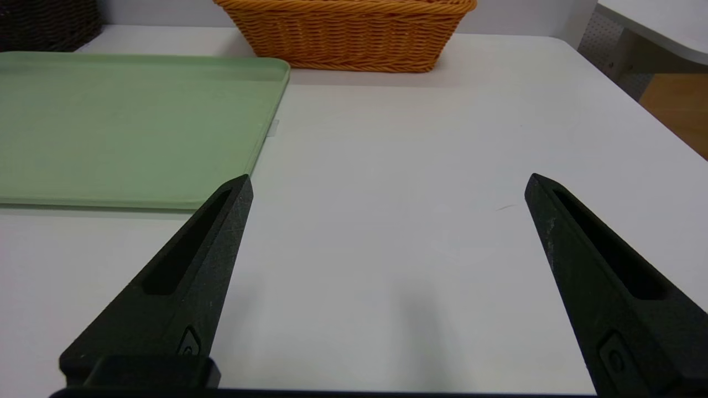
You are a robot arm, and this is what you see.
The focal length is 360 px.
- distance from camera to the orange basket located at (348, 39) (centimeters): 41.4
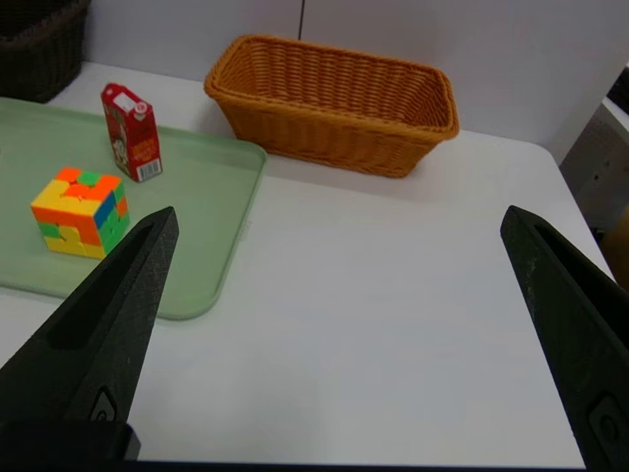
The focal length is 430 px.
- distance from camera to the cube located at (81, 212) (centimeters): 34.3
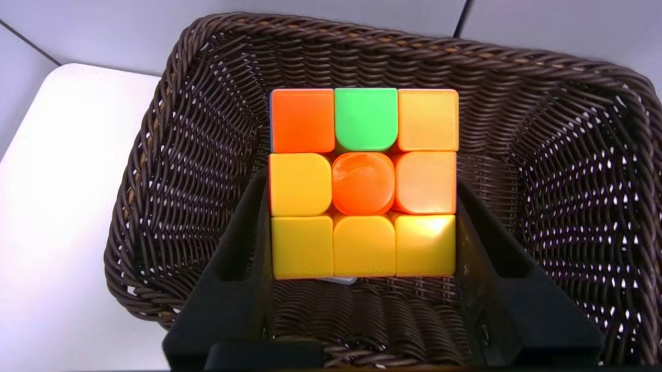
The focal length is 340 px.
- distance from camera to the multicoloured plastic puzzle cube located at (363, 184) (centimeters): 11.0
